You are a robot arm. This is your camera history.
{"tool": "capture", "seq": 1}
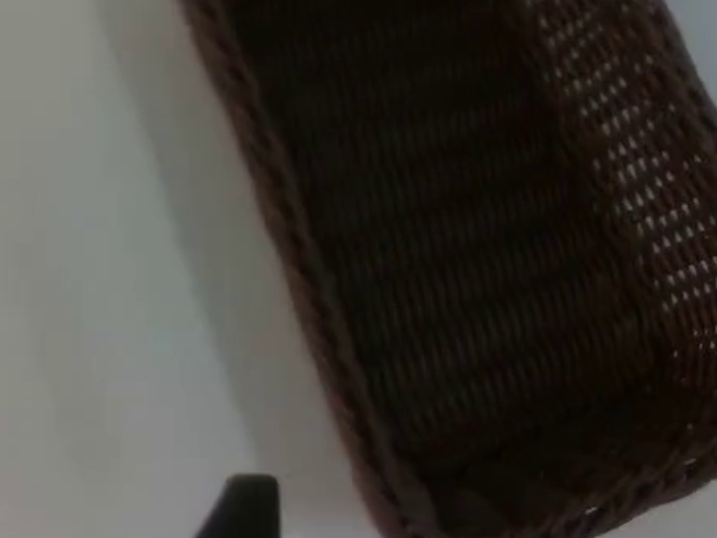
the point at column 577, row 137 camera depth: 448 mm
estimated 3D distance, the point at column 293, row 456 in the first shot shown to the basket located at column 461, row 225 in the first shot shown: 125 mm
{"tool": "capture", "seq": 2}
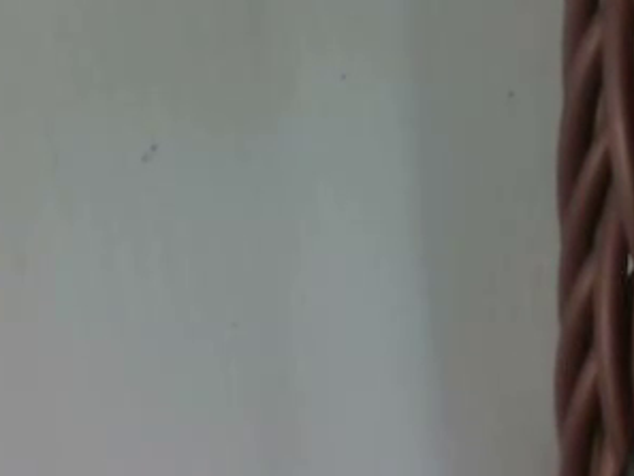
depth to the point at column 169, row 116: 231 mm
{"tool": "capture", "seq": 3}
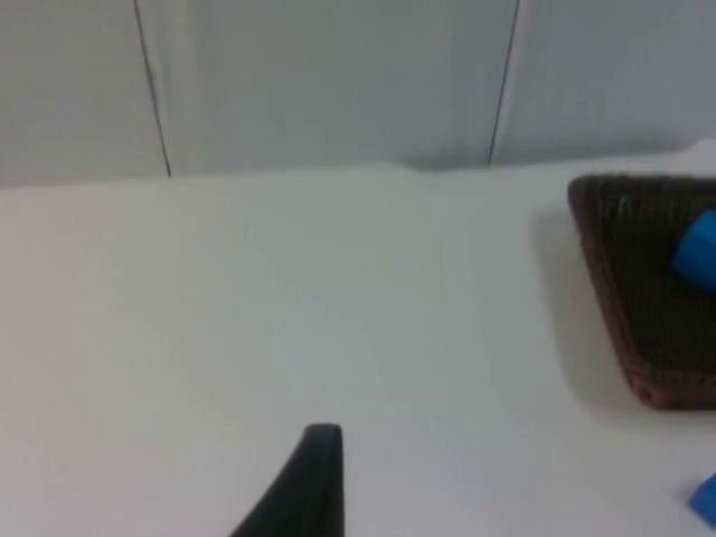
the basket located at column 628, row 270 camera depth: 683 mm
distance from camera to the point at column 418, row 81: 780 mm
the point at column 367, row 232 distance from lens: 741 mm
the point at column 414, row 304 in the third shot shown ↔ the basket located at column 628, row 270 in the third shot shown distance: 217 mm
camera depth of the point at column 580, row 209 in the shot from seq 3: 669 mm
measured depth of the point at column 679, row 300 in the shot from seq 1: 422 mm
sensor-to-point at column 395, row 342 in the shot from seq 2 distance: 261 mm
